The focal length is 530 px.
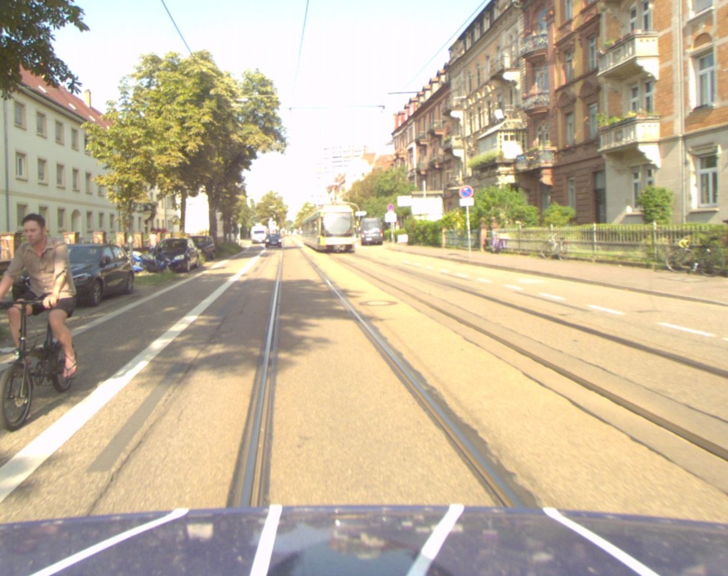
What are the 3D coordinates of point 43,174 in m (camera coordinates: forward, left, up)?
(30.27, 20.33, 7.07)

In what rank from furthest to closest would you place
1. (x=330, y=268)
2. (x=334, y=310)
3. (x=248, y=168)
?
(x=248, y=168)
(x=330, y=268)
(x=334, y=310)

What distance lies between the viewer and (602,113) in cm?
2802

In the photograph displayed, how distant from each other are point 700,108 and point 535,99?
14732mm

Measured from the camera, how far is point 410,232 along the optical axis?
151 feet

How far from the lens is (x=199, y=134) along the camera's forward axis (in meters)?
25.1

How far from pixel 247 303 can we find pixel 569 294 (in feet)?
25.1

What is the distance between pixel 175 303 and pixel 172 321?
2686 mm

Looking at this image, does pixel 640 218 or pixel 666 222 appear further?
pixel 640 218

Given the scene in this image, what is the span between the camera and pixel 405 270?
20938 mm

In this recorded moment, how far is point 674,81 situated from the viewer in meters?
24.7

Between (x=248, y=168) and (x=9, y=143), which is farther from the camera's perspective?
(x=248, y=168)

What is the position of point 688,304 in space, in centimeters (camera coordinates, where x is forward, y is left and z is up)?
(1224, -638, -27)

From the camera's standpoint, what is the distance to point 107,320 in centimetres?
1032

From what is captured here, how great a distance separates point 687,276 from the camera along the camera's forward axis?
52.2 feet

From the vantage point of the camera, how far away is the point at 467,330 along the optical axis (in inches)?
355

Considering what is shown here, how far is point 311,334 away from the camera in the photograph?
8.52m

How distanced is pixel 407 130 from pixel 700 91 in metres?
52.5

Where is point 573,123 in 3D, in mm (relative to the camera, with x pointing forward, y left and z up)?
(33425, -11944, 9861)

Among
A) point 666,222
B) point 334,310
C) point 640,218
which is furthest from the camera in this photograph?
point 640,218

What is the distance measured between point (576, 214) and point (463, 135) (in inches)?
968

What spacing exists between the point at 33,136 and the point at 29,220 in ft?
16.8

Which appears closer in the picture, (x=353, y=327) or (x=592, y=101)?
(x=353, y=327)
